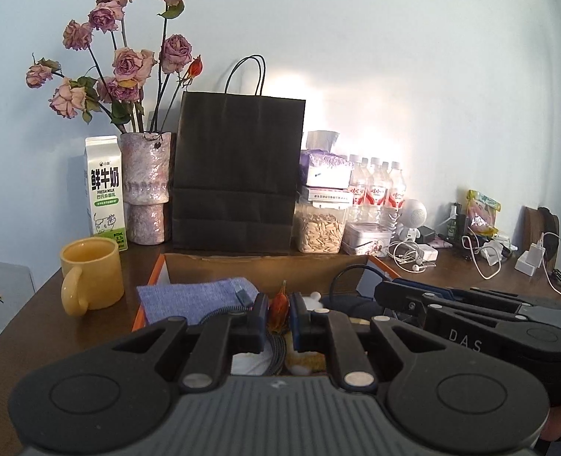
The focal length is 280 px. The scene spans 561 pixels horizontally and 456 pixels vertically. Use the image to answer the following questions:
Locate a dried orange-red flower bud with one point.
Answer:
[280,307]

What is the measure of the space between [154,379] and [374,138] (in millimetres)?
733

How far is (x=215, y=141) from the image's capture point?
20.41 inches

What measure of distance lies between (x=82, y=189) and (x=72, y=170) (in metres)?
0.060

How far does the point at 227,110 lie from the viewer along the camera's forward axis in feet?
1.669

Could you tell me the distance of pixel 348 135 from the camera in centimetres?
66.2

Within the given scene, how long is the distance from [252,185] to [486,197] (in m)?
0.812

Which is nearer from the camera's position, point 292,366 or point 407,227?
point 292,366

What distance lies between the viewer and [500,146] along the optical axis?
0.757 m

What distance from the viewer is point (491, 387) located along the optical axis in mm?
44

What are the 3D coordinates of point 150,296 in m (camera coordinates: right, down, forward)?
(-0.127, 0.067, 0.245)

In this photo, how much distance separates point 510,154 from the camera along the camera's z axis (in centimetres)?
77.9

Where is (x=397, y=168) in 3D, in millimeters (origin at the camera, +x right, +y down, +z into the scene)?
(309, -157, 678)

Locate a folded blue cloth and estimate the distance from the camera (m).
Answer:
(196, 299), 0.279 m

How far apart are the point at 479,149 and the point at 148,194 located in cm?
99.7

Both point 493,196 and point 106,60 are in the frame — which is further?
point 493,196

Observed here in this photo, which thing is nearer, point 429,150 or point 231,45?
point 231,45

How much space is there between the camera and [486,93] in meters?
0.686

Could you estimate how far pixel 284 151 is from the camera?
53.7cm
